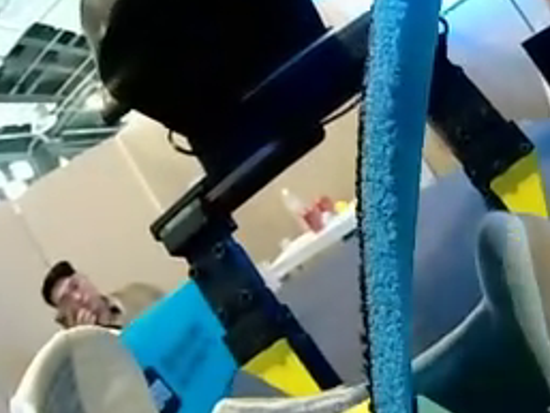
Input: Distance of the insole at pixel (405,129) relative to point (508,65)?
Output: Looks like 83.1 inches.
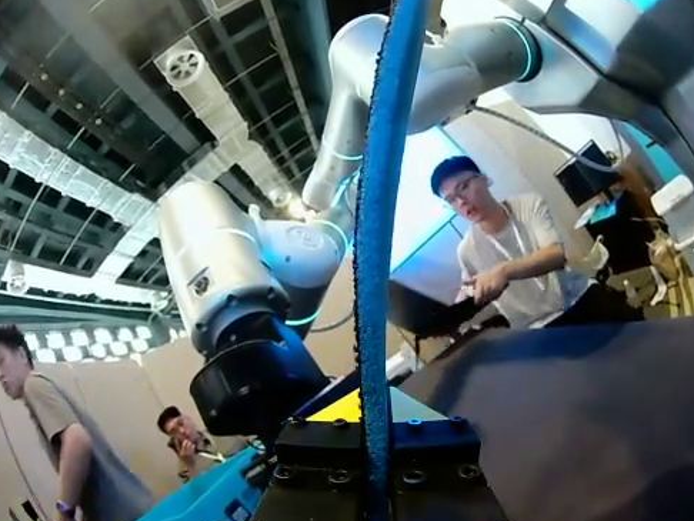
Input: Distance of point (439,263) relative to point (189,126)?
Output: Looks like 169.8 inches.
